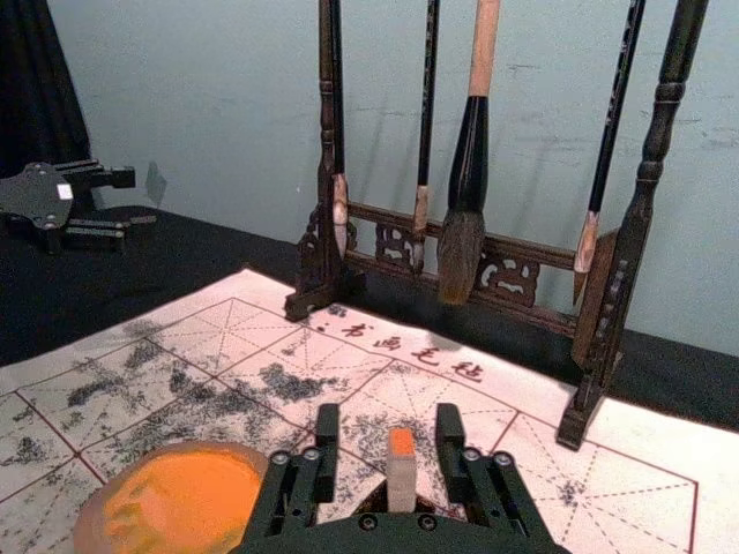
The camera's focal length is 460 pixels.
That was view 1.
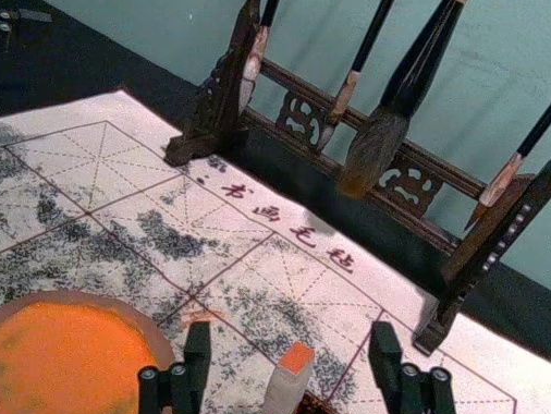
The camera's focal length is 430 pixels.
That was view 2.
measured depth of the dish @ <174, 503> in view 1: 22.6 cm
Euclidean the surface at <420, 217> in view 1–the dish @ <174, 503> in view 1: 23.9 cm
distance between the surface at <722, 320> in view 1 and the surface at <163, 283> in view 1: 53.4 cm
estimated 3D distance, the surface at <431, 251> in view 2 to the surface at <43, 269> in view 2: 32.0 cm
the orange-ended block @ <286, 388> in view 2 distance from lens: 15.8 cm
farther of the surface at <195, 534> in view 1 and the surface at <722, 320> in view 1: the surface at <722, 320> in view 1
